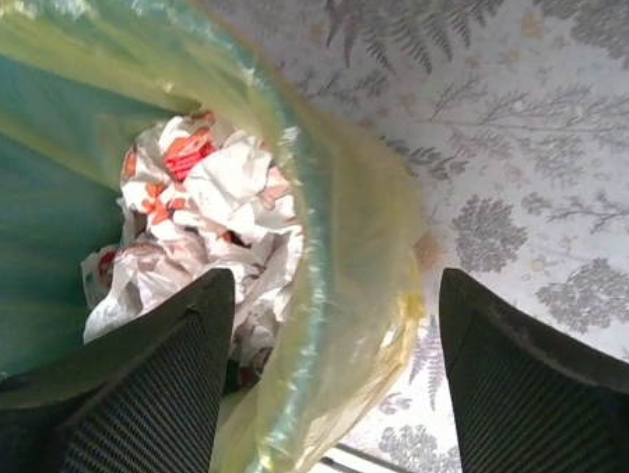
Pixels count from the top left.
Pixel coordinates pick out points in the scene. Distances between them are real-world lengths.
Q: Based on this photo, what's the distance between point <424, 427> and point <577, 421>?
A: approximately 15.9 inches
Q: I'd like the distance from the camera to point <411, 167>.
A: approximately 17.8 inches
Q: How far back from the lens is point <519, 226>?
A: approximately 16.5 inches
